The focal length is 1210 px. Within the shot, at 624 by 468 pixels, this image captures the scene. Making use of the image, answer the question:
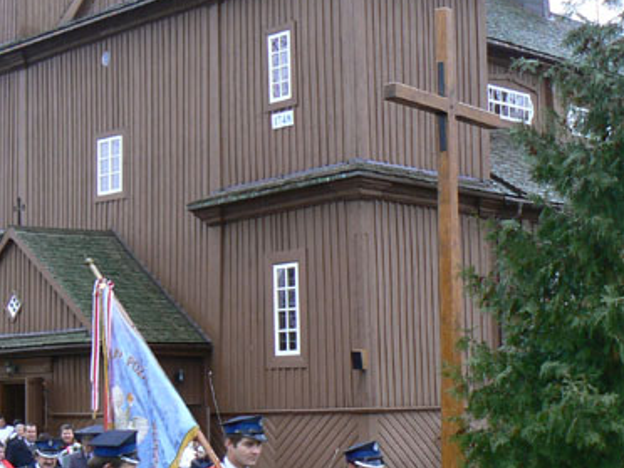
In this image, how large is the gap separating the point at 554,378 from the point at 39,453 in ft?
17.4

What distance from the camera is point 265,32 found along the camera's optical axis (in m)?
23.9

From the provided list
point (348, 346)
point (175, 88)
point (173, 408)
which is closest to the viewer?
point (173, 408)

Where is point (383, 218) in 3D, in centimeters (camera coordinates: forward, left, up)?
(2242, -129, 27)

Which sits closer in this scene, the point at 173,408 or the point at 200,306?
the point at 173,408

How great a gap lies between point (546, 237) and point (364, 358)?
11874 mm

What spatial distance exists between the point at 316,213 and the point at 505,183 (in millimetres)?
4583

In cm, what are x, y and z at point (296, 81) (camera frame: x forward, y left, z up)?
(2333, 32, 289)

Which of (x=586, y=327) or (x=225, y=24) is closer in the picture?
(x=586, y=327)

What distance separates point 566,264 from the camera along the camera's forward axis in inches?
383

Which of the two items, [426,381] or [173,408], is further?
[426,381]

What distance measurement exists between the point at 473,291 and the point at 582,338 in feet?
3.44

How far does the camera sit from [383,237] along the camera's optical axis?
22354mm

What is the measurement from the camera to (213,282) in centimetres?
2445

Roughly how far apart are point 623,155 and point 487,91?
1679 centimetres

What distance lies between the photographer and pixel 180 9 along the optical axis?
25.6m

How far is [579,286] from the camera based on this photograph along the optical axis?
9699mm

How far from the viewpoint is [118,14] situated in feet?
87.3

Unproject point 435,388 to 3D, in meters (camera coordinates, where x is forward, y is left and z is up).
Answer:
(22.47, -2.26, -2.84)

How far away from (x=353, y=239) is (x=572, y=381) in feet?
42.7

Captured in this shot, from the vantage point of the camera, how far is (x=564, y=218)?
9783 millimetres

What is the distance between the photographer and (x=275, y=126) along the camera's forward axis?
23.6 metres

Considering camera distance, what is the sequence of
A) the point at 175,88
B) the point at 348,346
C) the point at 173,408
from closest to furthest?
1. the point at 173,408
2. the point at 348,346
3. the point at 175,88
